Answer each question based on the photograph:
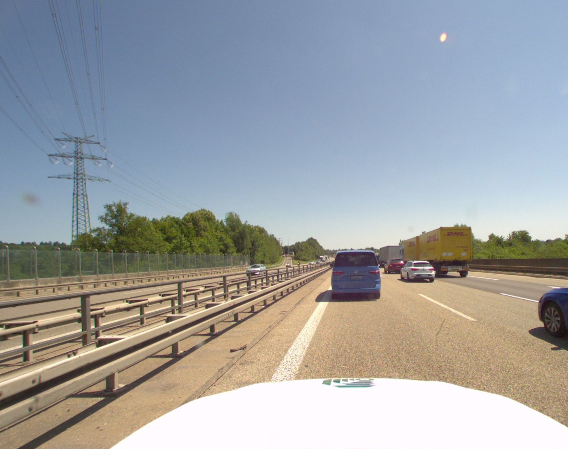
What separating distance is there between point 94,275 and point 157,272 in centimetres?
1034

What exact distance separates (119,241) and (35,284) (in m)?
43.4

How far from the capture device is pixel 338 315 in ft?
26.7

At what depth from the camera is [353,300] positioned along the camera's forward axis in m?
11.3

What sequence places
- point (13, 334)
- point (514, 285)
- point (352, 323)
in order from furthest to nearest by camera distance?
1. point (514, 285)
2. point (352, 323)
3. point (13, 334)

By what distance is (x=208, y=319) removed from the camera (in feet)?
17.7

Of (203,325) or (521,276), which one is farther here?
(521,276)

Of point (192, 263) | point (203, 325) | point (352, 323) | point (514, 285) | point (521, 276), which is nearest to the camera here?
point (203, 325)

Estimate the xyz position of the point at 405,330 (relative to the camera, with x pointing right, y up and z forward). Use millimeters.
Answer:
(2526, -2157, 6112)

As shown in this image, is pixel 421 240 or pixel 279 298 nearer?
pixel 279 298

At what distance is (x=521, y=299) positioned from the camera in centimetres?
983

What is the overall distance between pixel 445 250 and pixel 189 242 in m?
66.0

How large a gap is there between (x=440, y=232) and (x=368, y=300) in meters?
15.9

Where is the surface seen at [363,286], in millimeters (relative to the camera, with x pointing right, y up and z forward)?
(2895, -2175, 10967)

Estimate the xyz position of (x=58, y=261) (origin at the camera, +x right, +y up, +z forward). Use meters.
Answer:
(-18.36, -3.24, 30.55)

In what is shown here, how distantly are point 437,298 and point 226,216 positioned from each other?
2994 inches

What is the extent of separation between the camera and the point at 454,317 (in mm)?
7136

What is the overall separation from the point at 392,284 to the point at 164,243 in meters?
72.2

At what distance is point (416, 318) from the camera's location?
732 cm

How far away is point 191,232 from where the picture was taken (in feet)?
269

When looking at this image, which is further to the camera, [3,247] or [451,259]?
[3,247]

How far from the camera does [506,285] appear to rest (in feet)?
49.7

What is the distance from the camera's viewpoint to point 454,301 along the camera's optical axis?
10097mm
